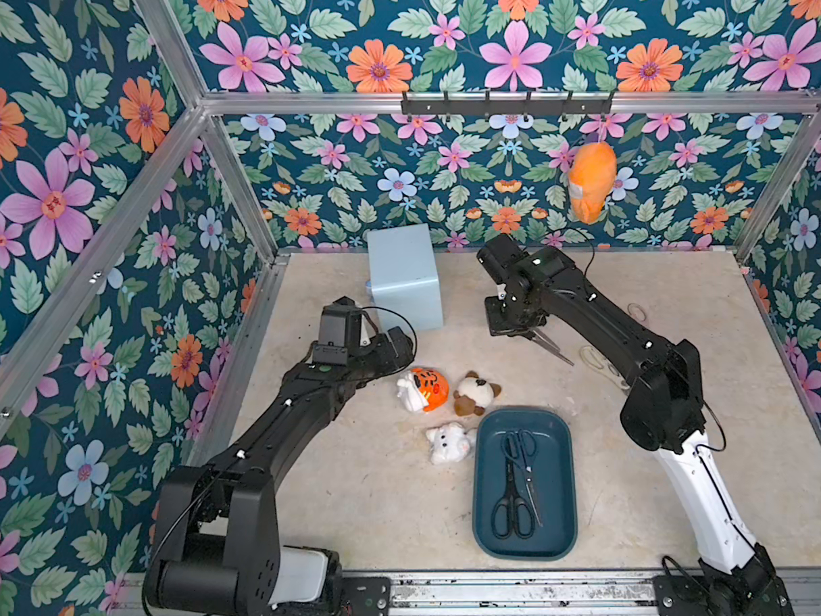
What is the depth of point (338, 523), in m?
0.833
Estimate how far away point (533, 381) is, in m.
1.005
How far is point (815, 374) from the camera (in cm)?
101.8
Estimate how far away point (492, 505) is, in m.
0.844
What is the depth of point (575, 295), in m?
0.667
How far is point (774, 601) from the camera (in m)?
0.750
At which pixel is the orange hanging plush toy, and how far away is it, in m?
(594, 166), 0.984 m
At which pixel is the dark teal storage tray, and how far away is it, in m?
(556, 427), 0.877 m
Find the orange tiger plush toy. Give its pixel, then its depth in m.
(422, 389), 0.924 m
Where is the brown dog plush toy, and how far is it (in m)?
(473, 395), 0.944 m
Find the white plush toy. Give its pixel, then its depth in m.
(450, 442), 0.880 m
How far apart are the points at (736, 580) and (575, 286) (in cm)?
43.2
